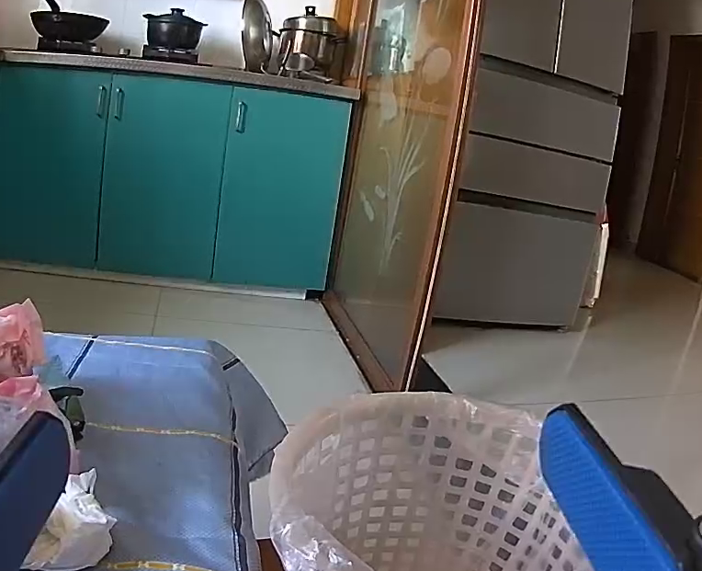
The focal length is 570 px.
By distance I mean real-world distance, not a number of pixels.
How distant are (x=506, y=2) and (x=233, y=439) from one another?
6.086 feet

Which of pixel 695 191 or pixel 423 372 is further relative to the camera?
pixel 695 191

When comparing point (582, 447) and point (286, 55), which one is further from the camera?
point (286, 55)

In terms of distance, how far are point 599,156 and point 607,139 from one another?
0.265 ft

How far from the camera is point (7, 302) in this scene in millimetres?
1550

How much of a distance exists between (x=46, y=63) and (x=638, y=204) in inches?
185.71

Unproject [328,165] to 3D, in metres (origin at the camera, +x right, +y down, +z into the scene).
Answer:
(-0.078, -0.423, 1.980)

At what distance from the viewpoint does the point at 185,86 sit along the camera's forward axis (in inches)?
69.43

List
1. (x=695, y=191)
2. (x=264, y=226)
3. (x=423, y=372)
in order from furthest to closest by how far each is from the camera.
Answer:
(x=695, y=191)
(x=264, y=226)
(x=423, y=372)

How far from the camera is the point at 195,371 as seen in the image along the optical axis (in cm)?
53.9

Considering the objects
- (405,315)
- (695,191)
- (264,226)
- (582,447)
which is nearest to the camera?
(582,447)

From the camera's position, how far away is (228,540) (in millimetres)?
327

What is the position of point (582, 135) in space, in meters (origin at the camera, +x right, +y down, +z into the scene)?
(0.903, -0.565, 2.011)

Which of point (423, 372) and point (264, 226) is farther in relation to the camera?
point (264, 226)

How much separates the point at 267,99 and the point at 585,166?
1.24 metres

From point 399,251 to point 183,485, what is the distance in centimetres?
116.4

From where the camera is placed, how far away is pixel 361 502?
456mm

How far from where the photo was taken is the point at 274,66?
2.04 metres

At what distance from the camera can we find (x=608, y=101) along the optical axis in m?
2.00

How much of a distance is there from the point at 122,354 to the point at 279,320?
1.34 metres

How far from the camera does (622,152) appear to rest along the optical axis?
186.45 inches

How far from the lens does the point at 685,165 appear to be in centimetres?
412.8

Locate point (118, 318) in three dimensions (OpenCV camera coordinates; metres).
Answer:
(-0.710, 0.108, 1.638)
